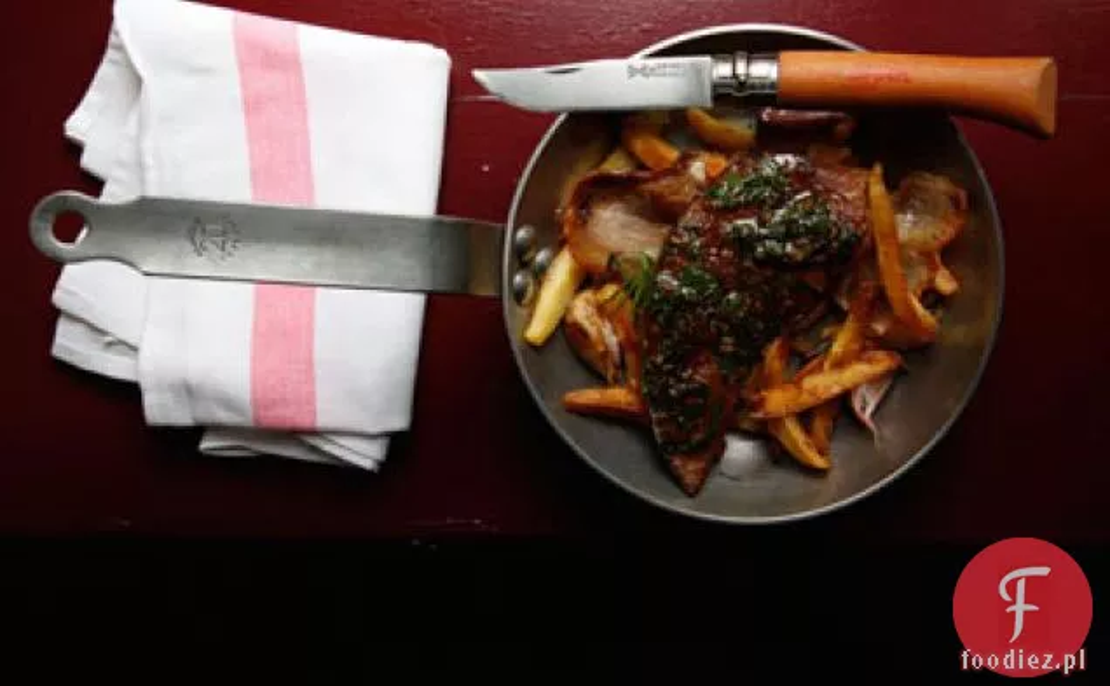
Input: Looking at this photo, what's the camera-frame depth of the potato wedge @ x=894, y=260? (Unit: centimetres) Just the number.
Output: 66.7
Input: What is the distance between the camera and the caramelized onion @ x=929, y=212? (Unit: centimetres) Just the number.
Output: 68.6
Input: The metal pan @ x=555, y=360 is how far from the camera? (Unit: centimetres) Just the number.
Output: 70.7
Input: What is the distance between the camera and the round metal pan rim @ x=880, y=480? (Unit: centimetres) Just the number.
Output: 66.9
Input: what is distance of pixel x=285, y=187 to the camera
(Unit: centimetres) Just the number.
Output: 71.5
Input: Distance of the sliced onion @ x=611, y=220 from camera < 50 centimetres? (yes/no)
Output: No
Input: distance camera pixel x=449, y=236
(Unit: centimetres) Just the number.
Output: 63.8
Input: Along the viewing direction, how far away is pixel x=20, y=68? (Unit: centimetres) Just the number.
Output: 74.2
